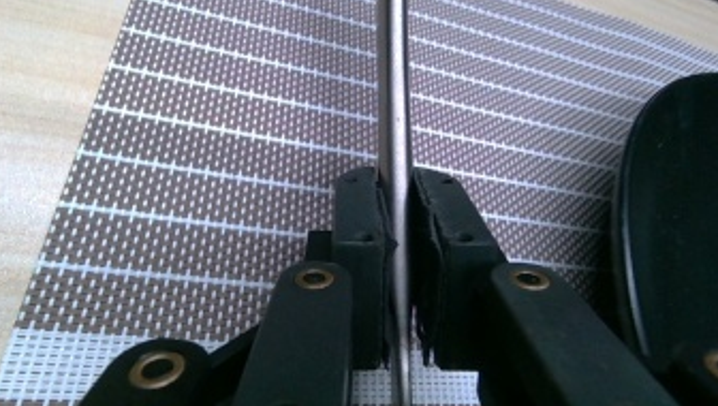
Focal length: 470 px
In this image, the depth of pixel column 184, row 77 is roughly 4.6 in.
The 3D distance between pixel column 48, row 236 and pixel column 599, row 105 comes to 7.1 in.
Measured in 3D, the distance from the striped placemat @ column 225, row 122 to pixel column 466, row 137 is 2.8 in.
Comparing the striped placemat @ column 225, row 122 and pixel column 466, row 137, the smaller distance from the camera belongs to the striped placemat @ column 225, row 122.
